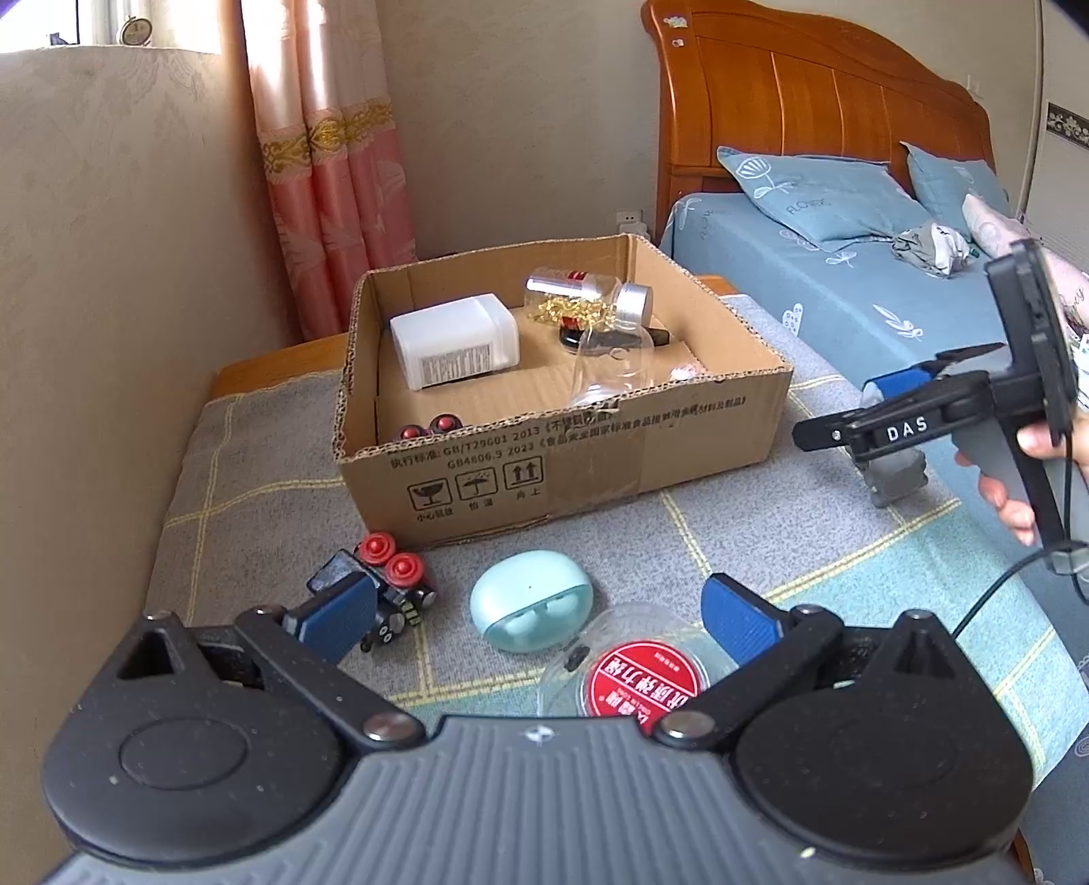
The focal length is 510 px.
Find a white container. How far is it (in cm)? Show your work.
Location: (453, 341)
Edges: (398, 355), (516, 326)
Size in pixels = √((516 - 398)² + (355 - 326)²) = 122 px
Actual size ≈ 8.5 cm
Distance = focal length · actual size / size in pixels = 510 · 8.5 / 122 = 35.5 cm
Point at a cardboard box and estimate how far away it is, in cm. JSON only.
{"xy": [579, 436], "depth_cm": 24.7}
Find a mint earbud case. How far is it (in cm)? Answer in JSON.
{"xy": [531, 603], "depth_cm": 22.7}
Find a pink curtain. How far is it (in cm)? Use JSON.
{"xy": [327, 171], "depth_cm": 55.5}
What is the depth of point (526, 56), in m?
1.00
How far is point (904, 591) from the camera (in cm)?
23.2
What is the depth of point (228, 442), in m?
0.34
